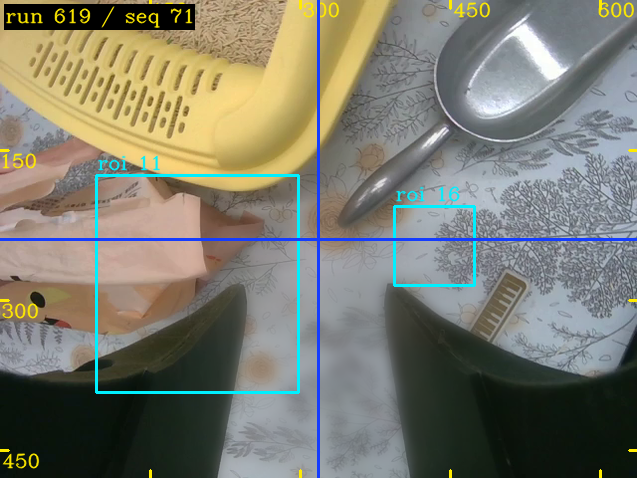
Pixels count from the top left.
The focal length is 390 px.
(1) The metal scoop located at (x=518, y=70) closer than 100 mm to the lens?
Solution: No.
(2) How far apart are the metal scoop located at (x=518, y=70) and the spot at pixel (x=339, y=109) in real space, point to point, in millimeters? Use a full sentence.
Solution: The metal scoop located at (x=518, y=70) and the spot at pixel (x=339, y=109) are 137 mm apart.
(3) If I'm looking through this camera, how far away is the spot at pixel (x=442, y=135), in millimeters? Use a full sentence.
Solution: The spot at pixel (x=442, y=135) has a depth from the camera of 243 mm.
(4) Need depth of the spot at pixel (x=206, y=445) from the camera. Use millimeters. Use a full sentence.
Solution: Looking through the camera, the spot at pixel (x=206, y=445) is about 98 mm away.
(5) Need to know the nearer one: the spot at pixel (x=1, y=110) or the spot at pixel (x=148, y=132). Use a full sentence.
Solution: Between the spot at pixel (x=1, y=110) and the spot at pixel (x=148, y=132), the lens is nearest to the spot at pixel (x=148, y=132).
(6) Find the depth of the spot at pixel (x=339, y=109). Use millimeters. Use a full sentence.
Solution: From the viewpoint of this photo, the spot at pixel (x=339, y=109) is 210 mm away.
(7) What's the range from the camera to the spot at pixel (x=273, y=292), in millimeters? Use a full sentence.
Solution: The camera is separated from the spot at pixel (x=273, y=292) by 323 mm.
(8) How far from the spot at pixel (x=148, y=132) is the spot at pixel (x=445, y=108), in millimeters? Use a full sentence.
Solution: The spot at pixel (x=148, y=132) lies at a distance from the spot at pixel (x=445, y=108) of about 178 mm.
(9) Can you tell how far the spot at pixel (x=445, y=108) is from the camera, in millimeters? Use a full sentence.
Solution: The picture puts the spot at pixel (x=445, y=108) at a depth of 236 mm.
